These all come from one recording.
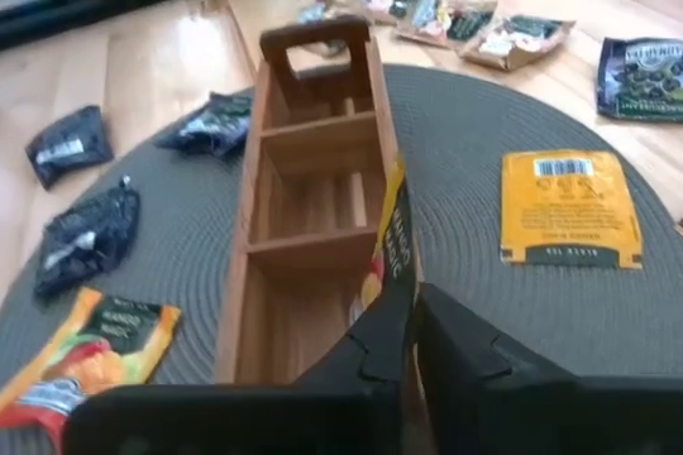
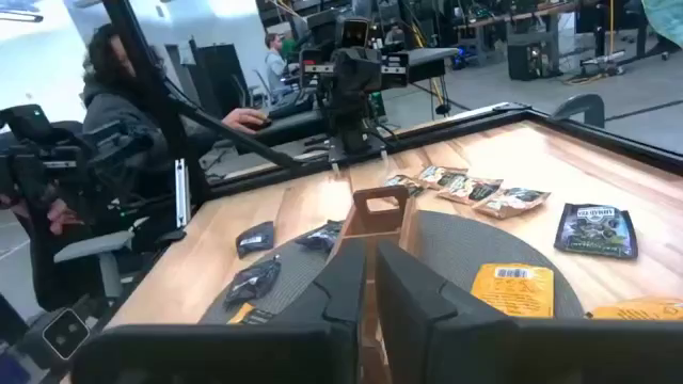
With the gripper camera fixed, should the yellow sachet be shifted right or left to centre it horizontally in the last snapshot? Left
